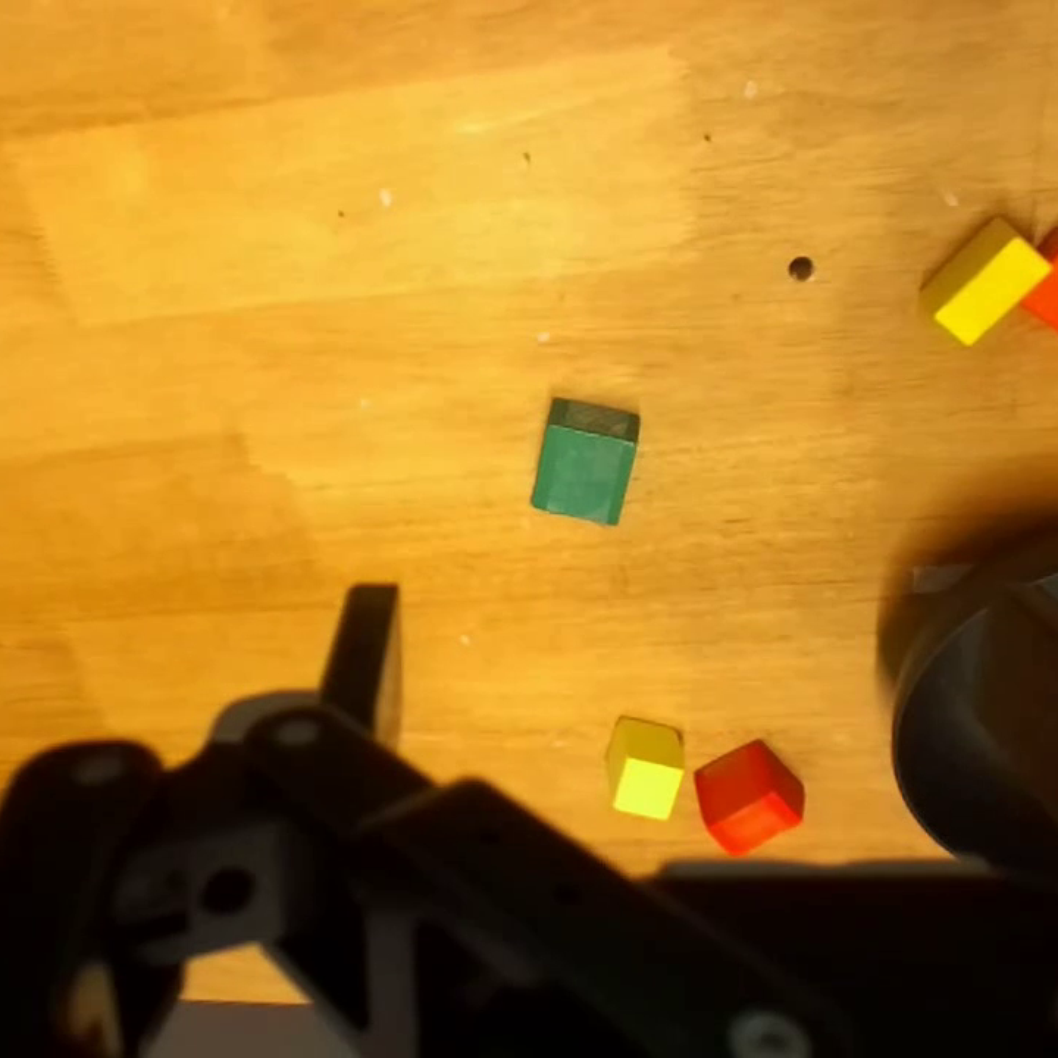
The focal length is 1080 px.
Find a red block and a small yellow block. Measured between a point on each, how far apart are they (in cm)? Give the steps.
Red block: pixel (747, 783), depth ≈ 51.2 cm
Small yellow block: pixel (995, 269), depth ≈ 37.0 cm
Difference across the image ≈ 21.6 cm
Depth difference = 51.2 − 37.0 = 14.2 cm
Distance = √(difference across the image² + depth difference²) = √(21.6² + 14.2²) = 25.8 cm
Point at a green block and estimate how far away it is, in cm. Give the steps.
Pixel: (591, 438)
Edge pixels: (575, 517), (597, 406)
Size in the image = √((597 − 575)² + (517 − 406)²) = 113 px
Actual size ≈ 4.6 cm
Distance = focal length × actual size / size in the image = 1080 × 4.6 / 113 = 44.0 cm
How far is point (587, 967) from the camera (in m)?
0.074
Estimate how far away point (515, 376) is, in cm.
44.8
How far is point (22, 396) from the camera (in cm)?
48.9
